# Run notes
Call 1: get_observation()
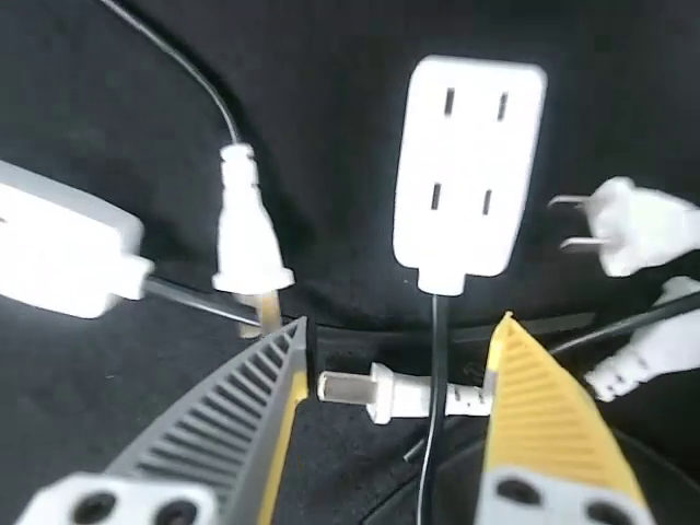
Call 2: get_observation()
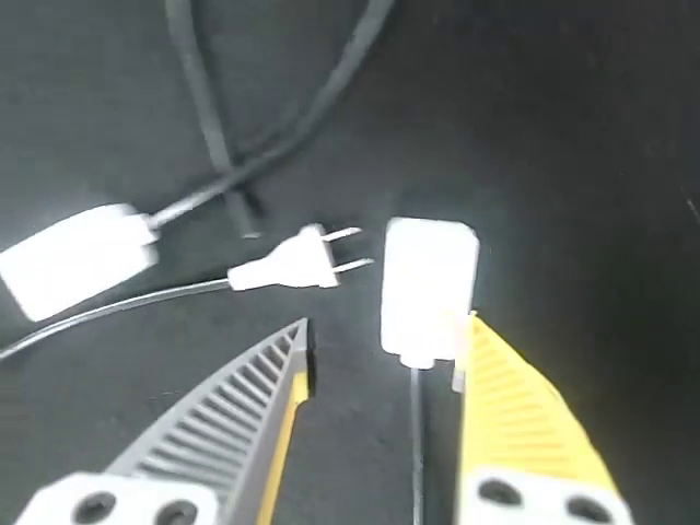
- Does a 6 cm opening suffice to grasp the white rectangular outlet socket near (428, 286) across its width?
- Yes.
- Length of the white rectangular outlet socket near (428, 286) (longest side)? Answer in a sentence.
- End to end, the white rectangular outlet socket near (428, 286) spans about 5.8 cm.
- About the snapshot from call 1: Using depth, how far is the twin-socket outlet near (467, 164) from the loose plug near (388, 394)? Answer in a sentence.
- Taking depth into account, the twin-socket outlet near (467, 164) and the loose plug near (388, 394) are 6.8 cm apart.
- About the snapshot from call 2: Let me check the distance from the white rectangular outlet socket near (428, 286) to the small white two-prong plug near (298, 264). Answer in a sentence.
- The vector from the white rectangular outlet socket near (428, 286) to the small white two-prong plug near (298, 264) has a length of 4.9 cm.
